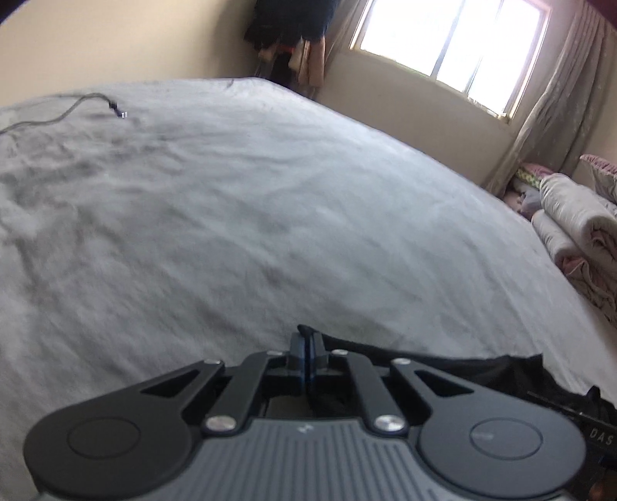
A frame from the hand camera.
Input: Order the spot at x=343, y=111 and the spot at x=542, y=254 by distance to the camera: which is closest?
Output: The spot at x=542, y=254 sits closer.
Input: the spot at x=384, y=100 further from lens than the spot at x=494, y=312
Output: Yes.
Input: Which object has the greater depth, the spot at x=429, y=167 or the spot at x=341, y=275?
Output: That's the spot at x=429, y=167.
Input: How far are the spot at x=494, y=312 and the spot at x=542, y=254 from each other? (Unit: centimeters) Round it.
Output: Roughly 62 cm.
